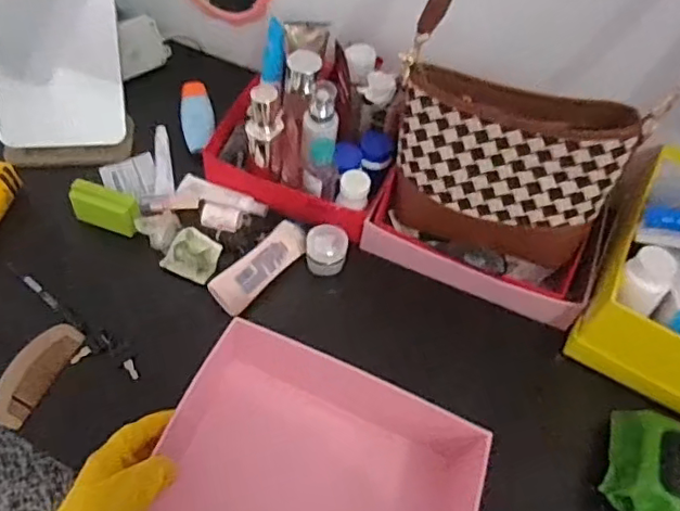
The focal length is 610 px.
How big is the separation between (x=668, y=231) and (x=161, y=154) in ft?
1.987

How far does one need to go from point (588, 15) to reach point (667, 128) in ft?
0.641

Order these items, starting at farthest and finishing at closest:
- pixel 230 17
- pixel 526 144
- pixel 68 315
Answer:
pixel 230 17
pixel 68 315
pixel 526 144

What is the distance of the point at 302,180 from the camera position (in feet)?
2.439

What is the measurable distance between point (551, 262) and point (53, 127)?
650 mm

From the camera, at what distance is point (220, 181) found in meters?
0.770

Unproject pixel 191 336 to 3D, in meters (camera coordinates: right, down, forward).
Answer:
(-0.165, 0.090, 0.675)

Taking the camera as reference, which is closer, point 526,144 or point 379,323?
point 526,144

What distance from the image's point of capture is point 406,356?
2.394 ft

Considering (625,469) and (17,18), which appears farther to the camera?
(17,18)

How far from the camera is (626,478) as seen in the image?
2.019 ft

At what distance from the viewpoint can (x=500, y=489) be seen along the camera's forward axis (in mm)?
655

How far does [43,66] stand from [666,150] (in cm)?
76.9

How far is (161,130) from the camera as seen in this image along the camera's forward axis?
82.8 cm

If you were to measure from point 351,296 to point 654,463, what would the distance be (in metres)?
0.337

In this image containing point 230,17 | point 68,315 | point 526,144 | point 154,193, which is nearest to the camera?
point 526,144

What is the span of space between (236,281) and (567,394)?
38.4 centimetres

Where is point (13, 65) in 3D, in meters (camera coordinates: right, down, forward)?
(-0.424, -0.246, 0.748)

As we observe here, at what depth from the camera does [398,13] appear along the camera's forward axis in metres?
0.755

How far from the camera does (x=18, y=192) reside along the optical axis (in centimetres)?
76.1

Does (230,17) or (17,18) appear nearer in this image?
(17,18)

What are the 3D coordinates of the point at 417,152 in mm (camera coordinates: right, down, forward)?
(83, -113, 665)

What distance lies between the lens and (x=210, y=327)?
680 millimetres
